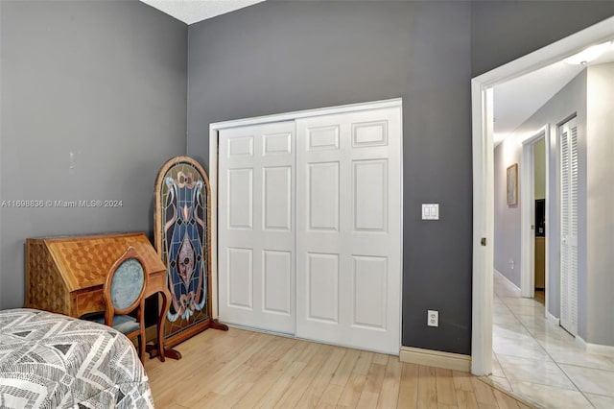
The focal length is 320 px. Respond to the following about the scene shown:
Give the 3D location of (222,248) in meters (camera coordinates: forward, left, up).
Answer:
(3.26, 0.87, -0.45)

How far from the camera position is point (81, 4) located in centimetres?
241

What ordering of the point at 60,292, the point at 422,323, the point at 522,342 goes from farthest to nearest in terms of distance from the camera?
the point at 522,342 → the point at 422,323 → the point at 60,292

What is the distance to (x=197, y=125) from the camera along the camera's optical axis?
331 cm

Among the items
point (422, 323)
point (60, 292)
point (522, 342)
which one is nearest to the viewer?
point (60, 292)

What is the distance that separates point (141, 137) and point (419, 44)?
248cm

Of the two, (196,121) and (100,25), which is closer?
(100,25)

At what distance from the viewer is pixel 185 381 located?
2.14 m

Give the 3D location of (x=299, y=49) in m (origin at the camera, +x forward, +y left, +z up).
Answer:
(2.84, 0.06, 1.38)

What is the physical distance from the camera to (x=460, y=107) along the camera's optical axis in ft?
7.54

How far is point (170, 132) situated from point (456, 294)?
292cm

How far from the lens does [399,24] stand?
2477 millimetres

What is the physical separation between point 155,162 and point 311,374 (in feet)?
7.55

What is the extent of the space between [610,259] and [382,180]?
1961 mm

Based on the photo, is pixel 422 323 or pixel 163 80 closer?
pixel 422 323

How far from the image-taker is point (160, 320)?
8.10 ft

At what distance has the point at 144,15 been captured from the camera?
290cm

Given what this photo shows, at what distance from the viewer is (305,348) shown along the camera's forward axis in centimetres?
268

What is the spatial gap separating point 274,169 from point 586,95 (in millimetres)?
2792

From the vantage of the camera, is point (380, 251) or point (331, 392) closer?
point (331, 392)

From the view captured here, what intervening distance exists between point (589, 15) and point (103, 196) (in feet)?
10.9

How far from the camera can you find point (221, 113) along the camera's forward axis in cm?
318

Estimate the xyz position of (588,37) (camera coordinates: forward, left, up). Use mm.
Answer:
(1567, -1382, 817)
